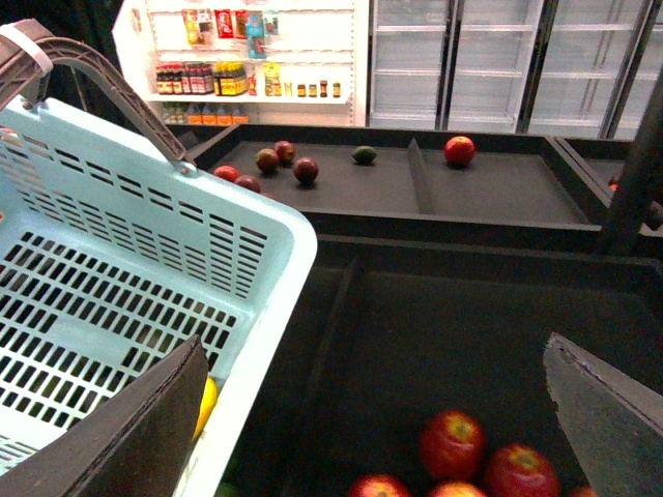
> how far is it the apples at pixel x=451, y=444 to pixel x=18, y=119
Round it.
56 cm
> Pixel x=199, y=294 — depth? Round it.
47 cm
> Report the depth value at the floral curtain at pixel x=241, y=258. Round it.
This photo doesn't show any floral curtain.
